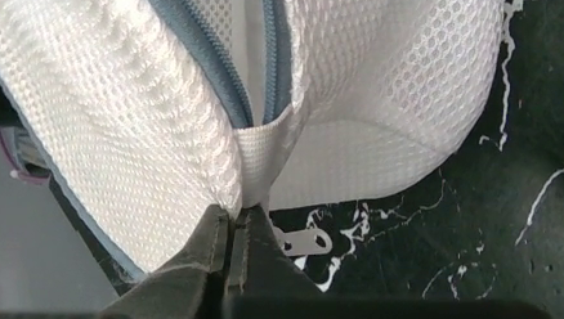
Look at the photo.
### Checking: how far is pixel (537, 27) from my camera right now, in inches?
Roughly 8.5 in.

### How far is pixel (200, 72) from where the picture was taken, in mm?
Roughly 130 mm.

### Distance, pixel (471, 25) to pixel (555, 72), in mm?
Roughly 59 mm.

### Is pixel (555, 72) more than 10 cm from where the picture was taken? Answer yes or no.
Yes.

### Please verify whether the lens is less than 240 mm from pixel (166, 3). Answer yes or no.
Yes.

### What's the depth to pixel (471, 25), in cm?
Roughly 17.5 cm.

